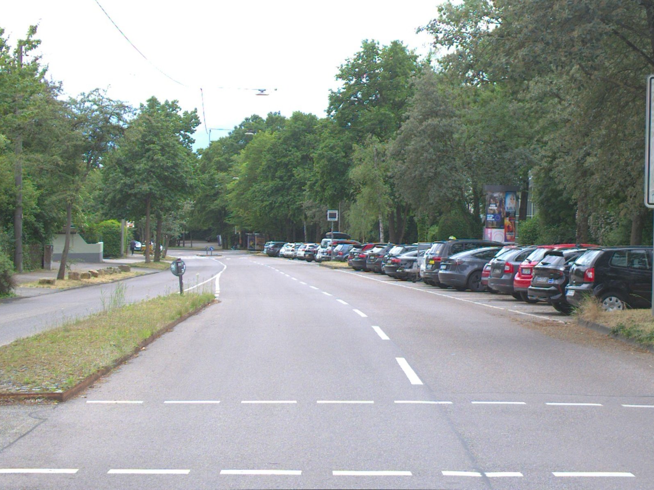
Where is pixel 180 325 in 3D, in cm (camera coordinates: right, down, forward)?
(-234, 128, 2242)

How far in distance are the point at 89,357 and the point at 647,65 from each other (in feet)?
42.3

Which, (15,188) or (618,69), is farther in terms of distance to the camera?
(15,188)

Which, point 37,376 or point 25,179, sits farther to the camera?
point 25,179

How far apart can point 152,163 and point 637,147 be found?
171 ft

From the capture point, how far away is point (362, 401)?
1313 cm

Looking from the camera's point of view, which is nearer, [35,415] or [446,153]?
[35,415]

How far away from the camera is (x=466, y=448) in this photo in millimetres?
10223

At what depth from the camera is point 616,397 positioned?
14.0 metres

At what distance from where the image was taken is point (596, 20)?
2042 cm

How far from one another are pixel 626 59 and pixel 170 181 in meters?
57.9

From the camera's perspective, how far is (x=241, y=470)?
9.08m

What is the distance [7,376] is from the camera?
13.8 m

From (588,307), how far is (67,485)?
17.3 m

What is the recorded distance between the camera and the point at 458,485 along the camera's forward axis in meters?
8.59

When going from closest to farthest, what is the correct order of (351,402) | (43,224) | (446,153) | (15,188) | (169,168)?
(351,402) → (15,188) → (43,224) → (446,153) → (169,168)

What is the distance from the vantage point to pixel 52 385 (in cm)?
1316

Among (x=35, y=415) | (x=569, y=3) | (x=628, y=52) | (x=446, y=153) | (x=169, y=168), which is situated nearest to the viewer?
(x=35, y=415)

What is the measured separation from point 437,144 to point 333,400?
175ft

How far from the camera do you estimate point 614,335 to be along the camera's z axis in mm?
22182

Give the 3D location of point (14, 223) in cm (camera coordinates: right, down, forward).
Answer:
(-1239, -84, 5557)

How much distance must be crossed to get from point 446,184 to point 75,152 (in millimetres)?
23574

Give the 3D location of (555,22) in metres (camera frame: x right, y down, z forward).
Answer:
(3.36, -3.26, 20.63)
